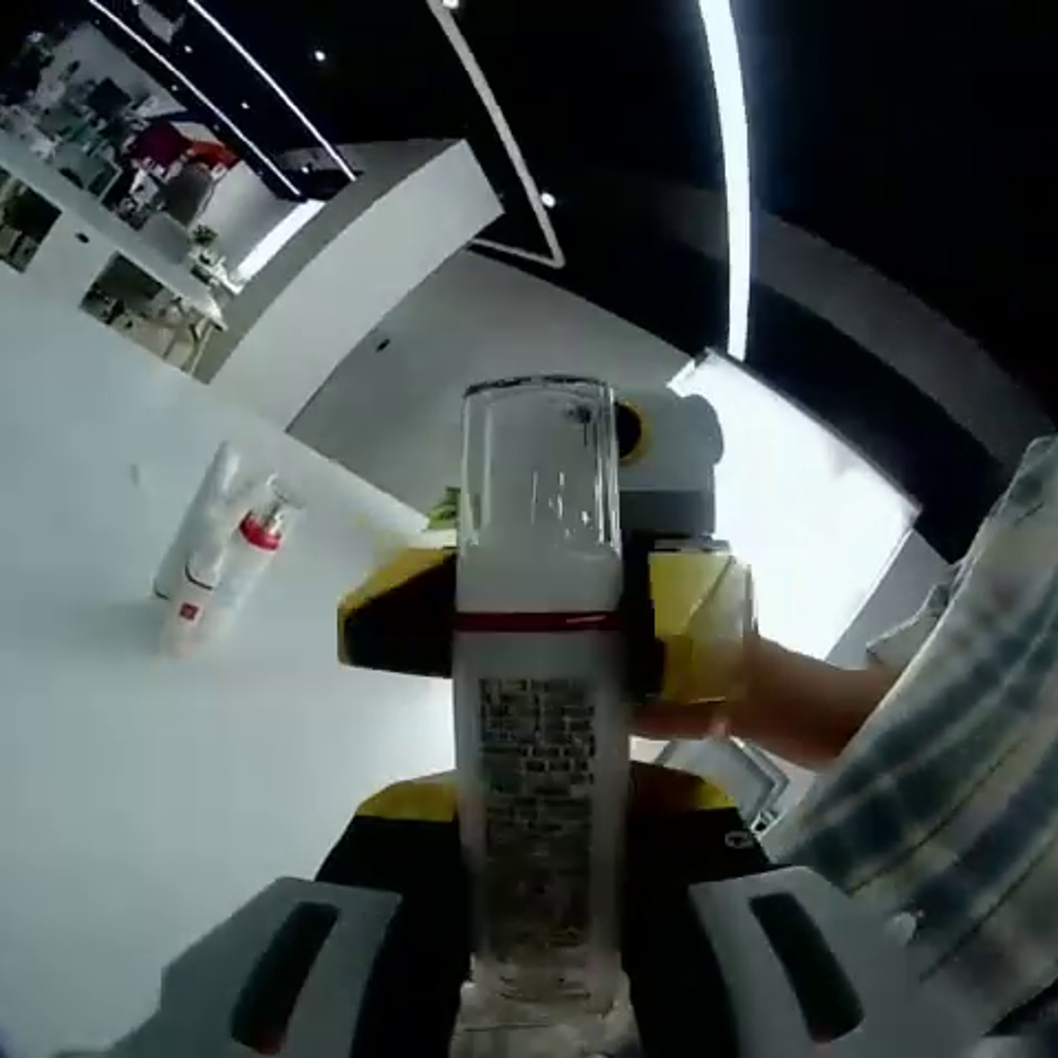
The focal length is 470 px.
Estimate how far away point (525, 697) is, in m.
0.071
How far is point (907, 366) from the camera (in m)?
1.594
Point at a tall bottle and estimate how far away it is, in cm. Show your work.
Position in the image: (538, 706)
Edge pixels: (455, 717), (627, 716)
Size in pixels = sqrt((627 - 455)^2 + (717 - 716)^2) = 172 px
Real size ≈ 2.8 cm
Distance from the camera = focal length * real size / size in pixels = 470 * 2.8 / 172 = 7.7 cm
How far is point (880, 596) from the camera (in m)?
2.195
